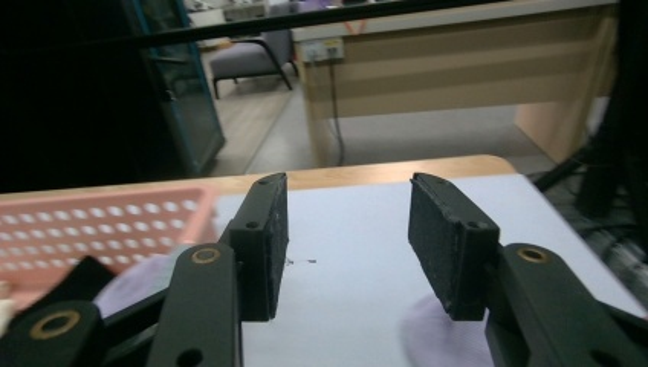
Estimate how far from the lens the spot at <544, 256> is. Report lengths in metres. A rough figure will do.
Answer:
About 0.07 m.
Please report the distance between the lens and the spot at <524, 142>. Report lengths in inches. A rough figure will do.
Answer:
About 68 in.
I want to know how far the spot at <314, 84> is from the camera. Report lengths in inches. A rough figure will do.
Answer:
About 55 in.
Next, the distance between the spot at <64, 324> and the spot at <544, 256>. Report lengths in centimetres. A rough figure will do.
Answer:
About 9 cm.
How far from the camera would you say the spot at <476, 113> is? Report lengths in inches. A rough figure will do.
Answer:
About 84 in.
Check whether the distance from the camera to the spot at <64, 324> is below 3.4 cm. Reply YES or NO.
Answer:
NO.
